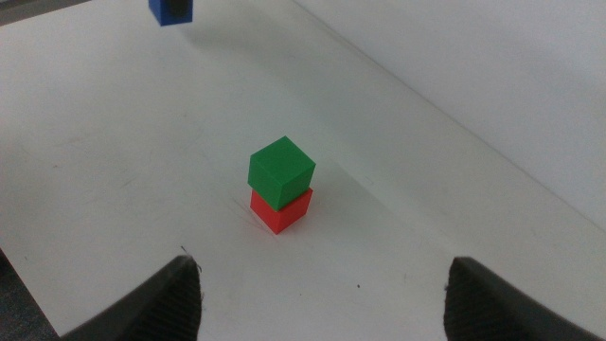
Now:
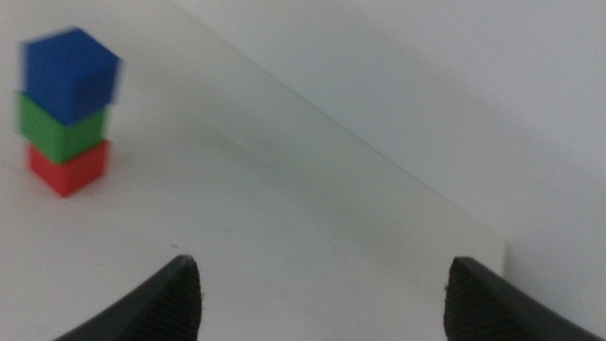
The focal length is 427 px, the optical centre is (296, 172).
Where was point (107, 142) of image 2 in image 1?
[308, 191]
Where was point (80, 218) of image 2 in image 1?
[287, 252]
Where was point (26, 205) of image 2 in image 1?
[249, 238]
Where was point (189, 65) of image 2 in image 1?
[376, 111]
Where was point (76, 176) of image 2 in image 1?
[286, 218]
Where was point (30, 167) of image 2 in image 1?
[253, 208]
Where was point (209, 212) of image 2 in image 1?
[390, 257]
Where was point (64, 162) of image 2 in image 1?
[280, 208]
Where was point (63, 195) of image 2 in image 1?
[276, 233]
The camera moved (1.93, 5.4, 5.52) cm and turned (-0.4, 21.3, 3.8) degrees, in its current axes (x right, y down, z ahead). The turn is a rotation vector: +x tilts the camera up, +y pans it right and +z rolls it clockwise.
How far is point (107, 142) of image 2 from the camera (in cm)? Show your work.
In image 1: (308, 191)
Lens distortion: small
Without the rotation = (308, 191) rotated by (0.4, -21.3, -3.8) degrees = (145, 194)
Parallax in y = 194 - 142 = 52 px
Pixels from centre = 194 - 172 = 22 px
Depth = (focal length · move down - pixels from centre · move ahead) / parallax = (427 · 5.4 - 22 · 5.52) / 52 = (2305.8 - 121.44) / 52 = 2184.36 / 52 = 42.0 cm
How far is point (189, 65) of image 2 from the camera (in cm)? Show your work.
In image 1: (376, 111)
Lens distortion: small
Without the rotation = (376, 111) rotated by (0.4, -21.3, -3.8) degrees = (211, 108)
Parallax in y = 108 - 65 = 43 px
Pixels from centre = 108 - 172 = -64 px
Depth = (focal length · move down - pixels from centre · move ahead) / parallax = (427 · 5.4 - (-64) · 5.52) / 43 = (2305.8 - (-353.28)) / 43 = 2659.08 / 43 = 61.8 cm
